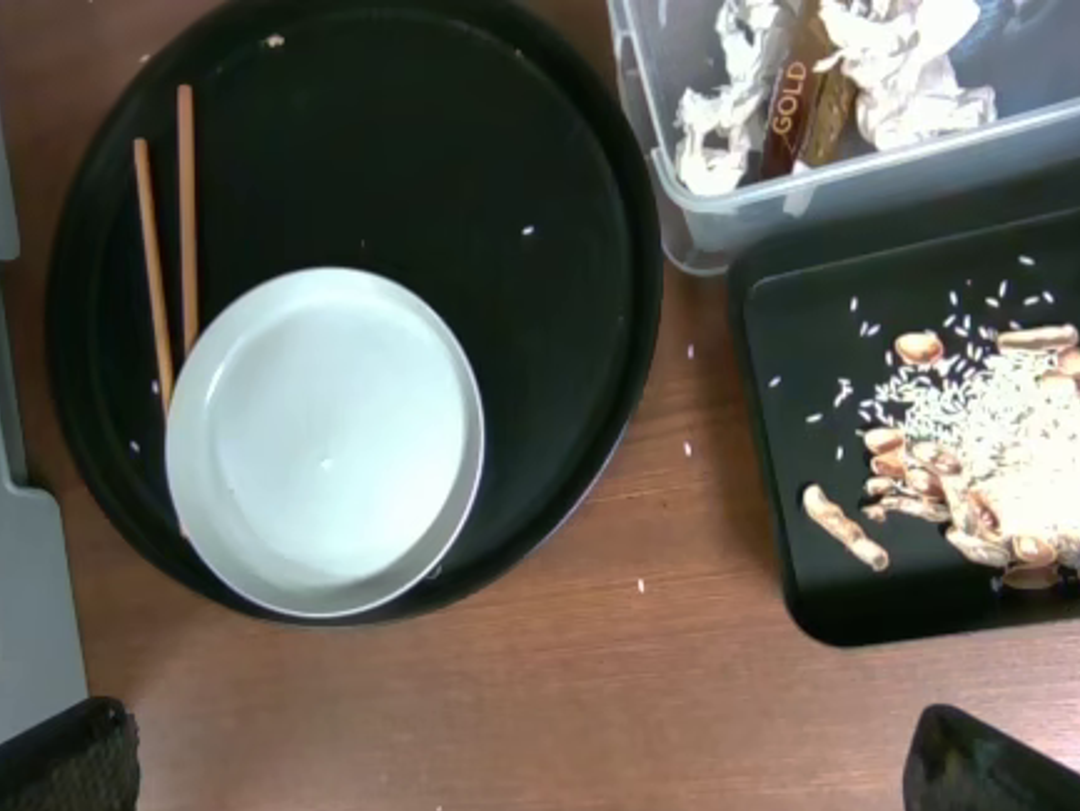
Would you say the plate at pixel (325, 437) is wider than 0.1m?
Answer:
Yes.
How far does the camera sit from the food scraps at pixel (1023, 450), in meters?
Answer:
0.371
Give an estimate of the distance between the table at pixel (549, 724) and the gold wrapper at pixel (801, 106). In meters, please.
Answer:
0.327
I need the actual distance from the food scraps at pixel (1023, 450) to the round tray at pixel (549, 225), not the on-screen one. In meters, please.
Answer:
0.254
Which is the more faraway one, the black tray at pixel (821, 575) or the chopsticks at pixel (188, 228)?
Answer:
chopsticks
